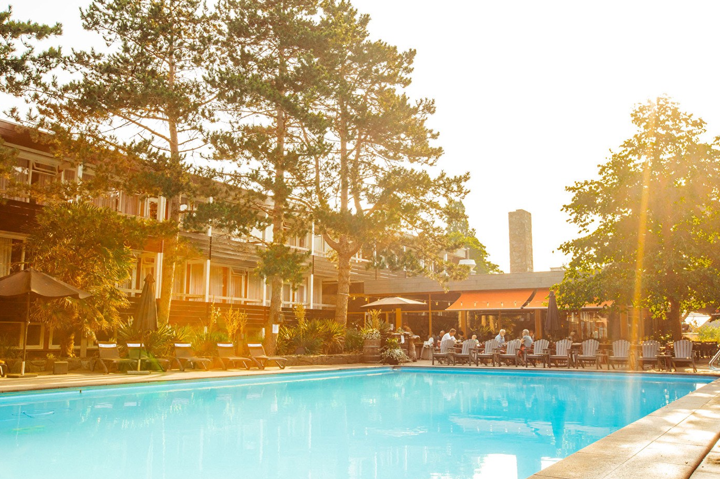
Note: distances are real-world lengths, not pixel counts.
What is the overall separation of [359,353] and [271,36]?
10.5m

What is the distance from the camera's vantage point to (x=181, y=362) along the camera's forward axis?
1473 centimetres

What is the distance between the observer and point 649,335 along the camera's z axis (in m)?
23.7

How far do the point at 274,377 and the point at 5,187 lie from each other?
9.09 m

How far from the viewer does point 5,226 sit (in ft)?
51.7

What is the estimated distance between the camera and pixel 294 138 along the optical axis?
18.8 metres

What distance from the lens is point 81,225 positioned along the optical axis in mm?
13710

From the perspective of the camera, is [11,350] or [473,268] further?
[473,268]

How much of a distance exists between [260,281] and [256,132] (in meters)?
9.57

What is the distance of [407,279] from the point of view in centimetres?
2760

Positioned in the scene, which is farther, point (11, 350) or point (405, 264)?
point (405, 264)

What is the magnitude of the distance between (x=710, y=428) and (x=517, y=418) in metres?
3.68

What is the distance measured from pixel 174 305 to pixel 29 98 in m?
7.54

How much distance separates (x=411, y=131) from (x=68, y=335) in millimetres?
12250

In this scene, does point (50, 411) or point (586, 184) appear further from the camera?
point (586, 184)

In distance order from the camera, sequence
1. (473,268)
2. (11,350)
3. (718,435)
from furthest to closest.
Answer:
1. (473,268)
2. (11,350)
3. (718,435)

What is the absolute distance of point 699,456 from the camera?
4601 mm

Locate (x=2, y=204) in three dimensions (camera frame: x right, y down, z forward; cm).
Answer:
(-921, -89, 1544)

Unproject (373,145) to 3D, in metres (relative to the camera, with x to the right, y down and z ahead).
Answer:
(0.48, -3.27, 20.81)

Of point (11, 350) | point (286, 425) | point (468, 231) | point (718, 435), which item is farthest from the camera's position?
point (468, 231)

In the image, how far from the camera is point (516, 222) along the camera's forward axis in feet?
108

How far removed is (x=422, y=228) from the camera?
20843 mm

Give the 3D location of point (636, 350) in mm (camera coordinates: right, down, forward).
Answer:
(7815, 3130, 16929)
